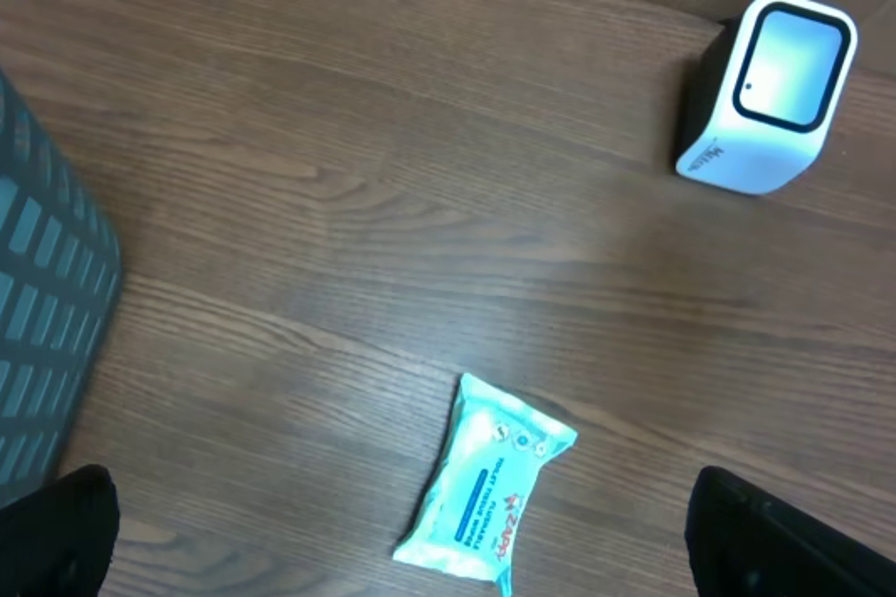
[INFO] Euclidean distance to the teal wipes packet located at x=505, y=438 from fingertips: 293 millimeters.
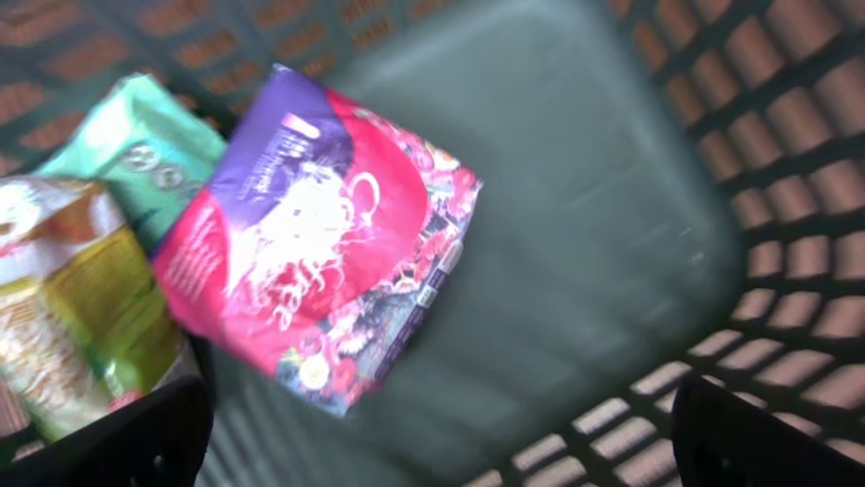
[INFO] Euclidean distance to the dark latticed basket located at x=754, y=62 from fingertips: 208 millimeters.
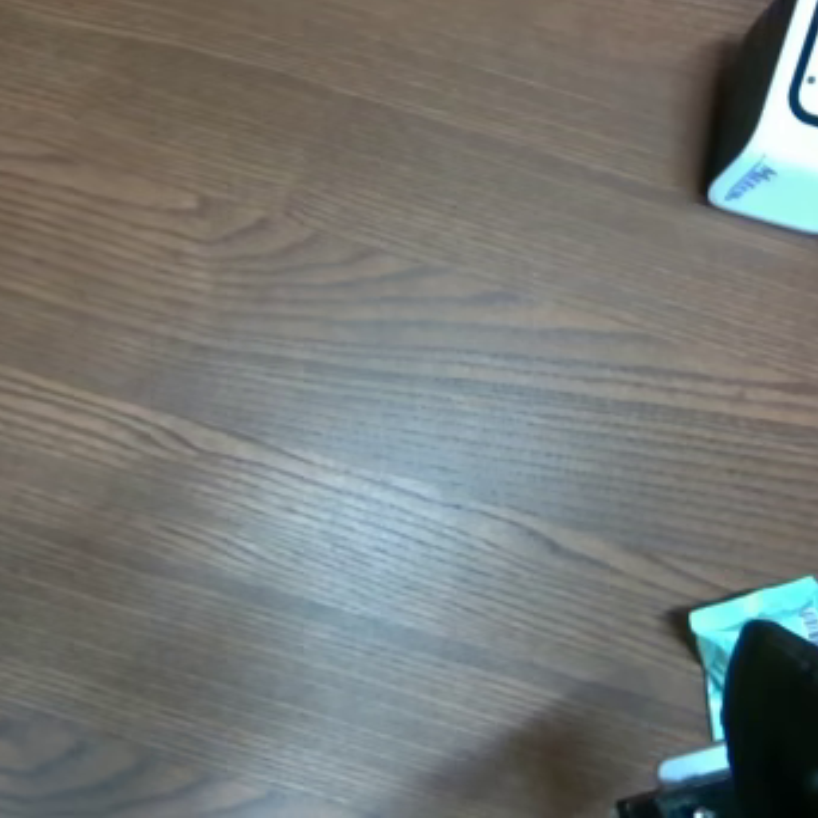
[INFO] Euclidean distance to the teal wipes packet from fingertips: 410 millimeters.
